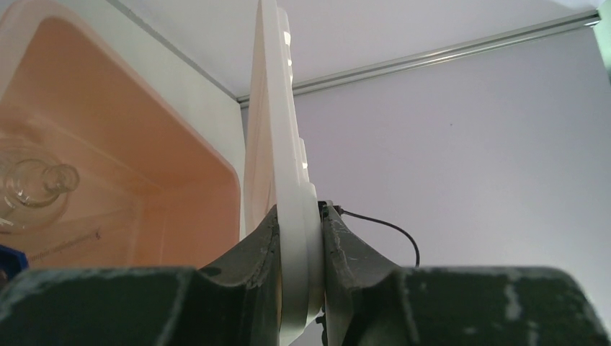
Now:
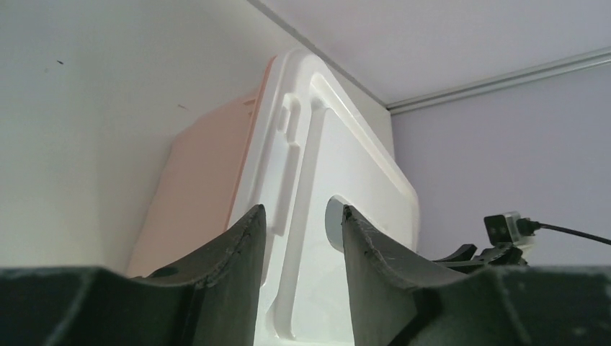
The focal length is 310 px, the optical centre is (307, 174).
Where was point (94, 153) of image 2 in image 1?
out of view
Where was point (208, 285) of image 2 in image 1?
on the gripper
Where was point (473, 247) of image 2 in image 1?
hidden
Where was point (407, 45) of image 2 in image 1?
[242, 31]
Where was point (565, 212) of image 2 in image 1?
[383, 188]
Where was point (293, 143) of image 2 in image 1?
moved
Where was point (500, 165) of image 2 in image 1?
[336, 152]
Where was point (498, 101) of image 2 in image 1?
[333, 96]
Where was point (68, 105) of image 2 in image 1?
out of view
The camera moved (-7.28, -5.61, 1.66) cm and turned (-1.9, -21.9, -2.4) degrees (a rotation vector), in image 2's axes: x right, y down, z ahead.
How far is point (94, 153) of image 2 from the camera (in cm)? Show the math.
Same point in image 1: out of view, so can't triangulate
Depth by eye ≈ 23.2 cm
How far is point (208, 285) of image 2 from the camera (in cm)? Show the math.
Same point in image 1: it moves with the camera, so can't triangulate
Depth by eye ≈ 6.0 cm
